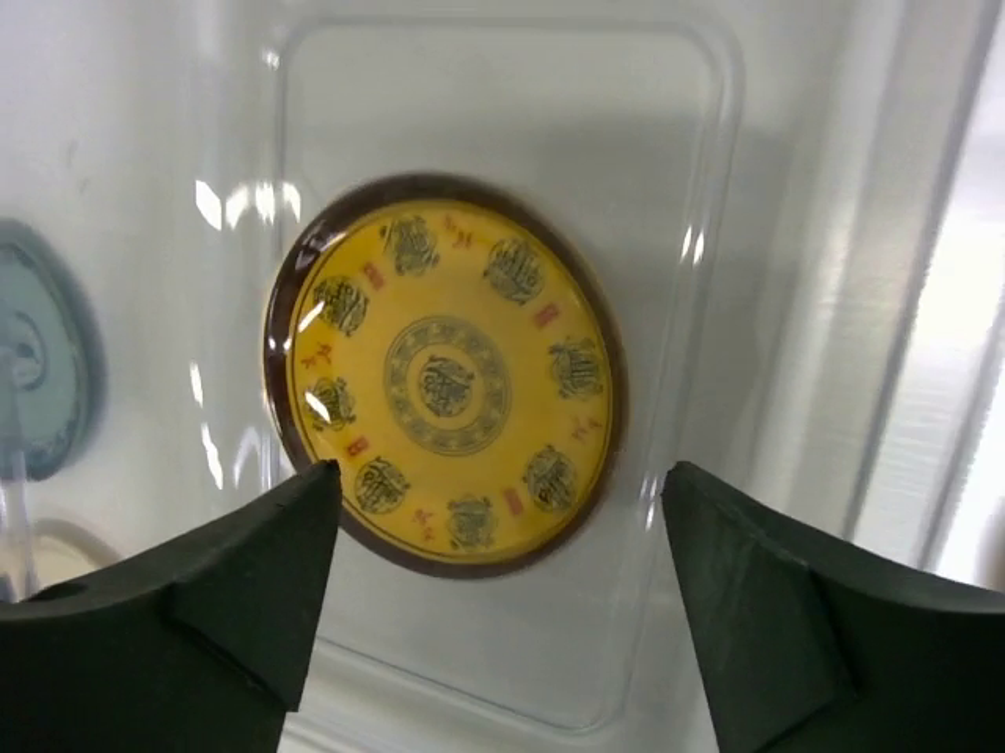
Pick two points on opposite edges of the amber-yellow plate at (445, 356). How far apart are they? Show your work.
Real size ≈ 16.2 cm
Opposite edges: (322, 213), (570, 533)
Size in pixels = √((570 − 322)² + (533 − 213)²) = 405 px
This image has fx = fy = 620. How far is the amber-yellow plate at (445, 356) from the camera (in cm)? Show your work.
Distance from the camera = focal length × real size / size in pixels = 620 × 16.2 / 405 = 24.8 cm
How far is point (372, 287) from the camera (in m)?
0.24
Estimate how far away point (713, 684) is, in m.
0.12
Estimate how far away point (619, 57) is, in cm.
21.6
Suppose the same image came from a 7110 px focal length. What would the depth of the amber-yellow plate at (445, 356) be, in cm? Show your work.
Distance from the camera = focal length × real size / size in pixels = 7110 × 16.2 / 405 = 284.4 cm
